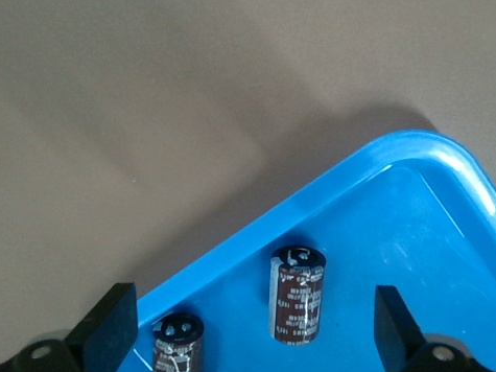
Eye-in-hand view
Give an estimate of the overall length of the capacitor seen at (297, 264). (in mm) 52 millimeters
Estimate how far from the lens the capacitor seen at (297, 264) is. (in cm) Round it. 21 centimeters
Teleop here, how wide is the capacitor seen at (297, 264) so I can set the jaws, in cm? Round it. 3 centimeters
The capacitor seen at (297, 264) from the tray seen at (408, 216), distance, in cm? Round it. 7 centimeters
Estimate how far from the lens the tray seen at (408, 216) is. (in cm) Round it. 23 centimeters
